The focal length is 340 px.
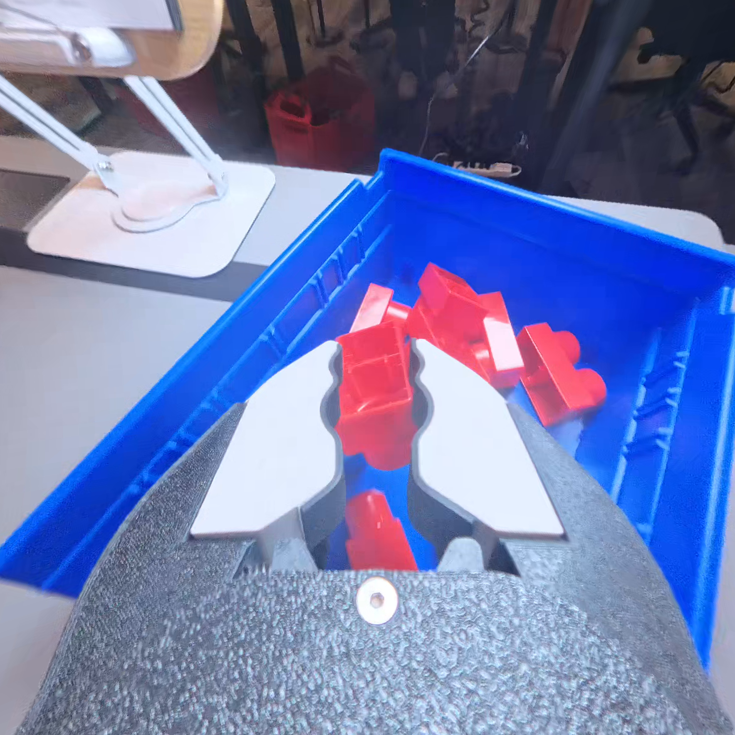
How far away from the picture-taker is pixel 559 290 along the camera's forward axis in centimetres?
22.4

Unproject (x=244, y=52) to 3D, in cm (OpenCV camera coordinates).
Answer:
(-54.5, -141.4, 151.7)

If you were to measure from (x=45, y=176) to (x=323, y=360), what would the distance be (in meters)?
0.525

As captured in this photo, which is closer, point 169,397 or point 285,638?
point 285,638

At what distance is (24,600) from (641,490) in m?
0.346

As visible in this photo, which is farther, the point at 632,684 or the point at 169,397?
the point at 169,397

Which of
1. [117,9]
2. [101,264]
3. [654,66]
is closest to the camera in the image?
[117,9]

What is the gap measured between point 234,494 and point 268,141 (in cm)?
206.6

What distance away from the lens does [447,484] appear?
0.233ft

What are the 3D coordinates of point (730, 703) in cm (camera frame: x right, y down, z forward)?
(18.2, 16.9, 16.3)

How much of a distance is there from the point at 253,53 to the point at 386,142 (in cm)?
69.1

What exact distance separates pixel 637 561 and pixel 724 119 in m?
2.570

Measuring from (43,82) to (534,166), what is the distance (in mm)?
3086

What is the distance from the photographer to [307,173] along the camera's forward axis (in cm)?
38.2

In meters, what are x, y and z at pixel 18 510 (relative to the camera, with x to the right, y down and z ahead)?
(-0.234, 0.096, 0.234)

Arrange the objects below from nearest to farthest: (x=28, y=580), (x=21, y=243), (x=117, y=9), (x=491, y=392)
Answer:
(x=491, y=392) → (x=28, y=580) → (x=117, y=9) → (x=21, y=243)

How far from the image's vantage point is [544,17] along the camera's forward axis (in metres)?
1.171

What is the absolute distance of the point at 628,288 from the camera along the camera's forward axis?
0.197 m

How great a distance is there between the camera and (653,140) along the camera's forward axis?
4.986 ft

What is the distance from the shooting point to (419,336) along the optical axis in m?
0.224

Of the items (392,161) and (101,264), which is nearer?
(392,161)

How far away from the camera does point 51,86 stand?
2206mm

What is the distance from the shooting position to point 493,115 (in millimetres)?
1546
